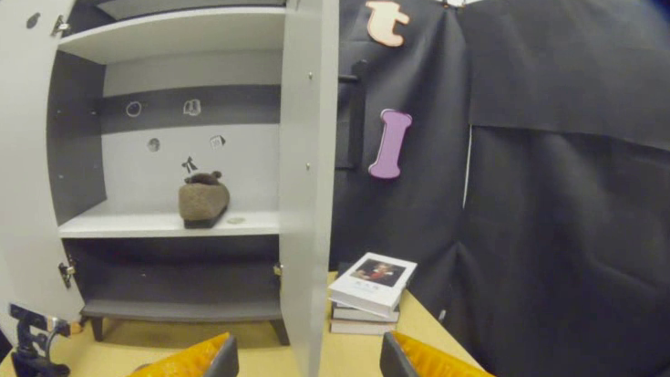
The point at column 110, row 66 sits 55.6 cm from the camera.
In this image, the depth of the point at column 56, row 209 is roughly 37.5 cm.
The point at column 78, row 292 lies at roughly 39.1 cm from the camera.
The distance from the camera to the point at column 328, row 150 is 24.1 cm.
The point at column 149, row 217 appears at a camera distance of 51.2 cm.
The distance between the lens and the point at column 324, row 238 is 25.5 cm.
